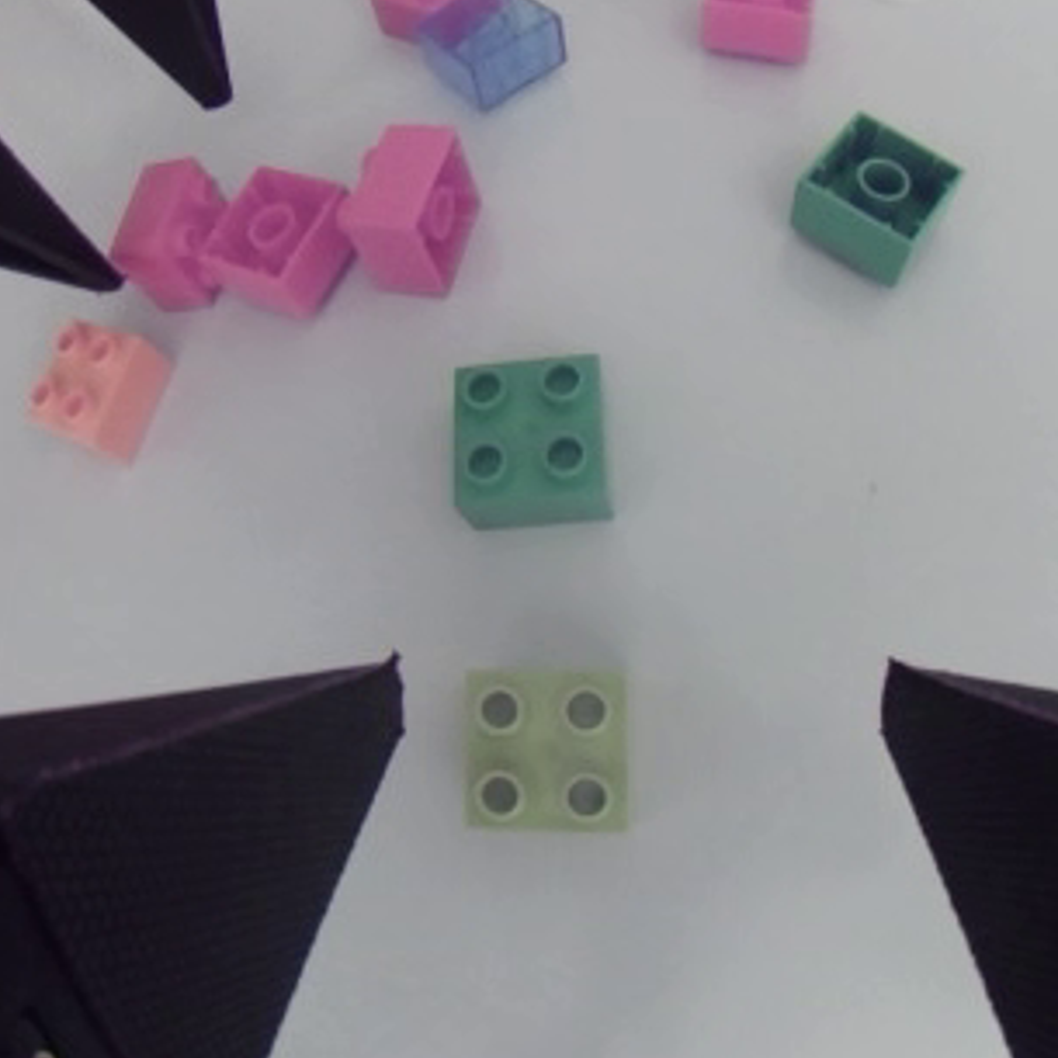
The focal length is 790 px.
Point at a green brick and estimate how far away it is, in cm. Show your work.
Location: (535, 442)
Endpoints: (451, 450), (603, 436)
Apparent span = sqrt((603 - 451)^2 + (450 - 436)^2) = 153 px
Actual span ≈ 3.1 cm
Distance from the camera = focal length * actual span / apparent span = 790 * 3.1 / 153 = 16.0 cm
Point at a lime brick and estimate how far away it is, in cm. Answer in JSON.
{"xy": [549, 747], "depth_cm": 13.9}
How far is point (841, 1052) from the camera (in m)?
0.134
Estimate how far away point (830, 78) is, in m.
0.213
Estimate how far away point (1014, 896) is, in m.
0.068
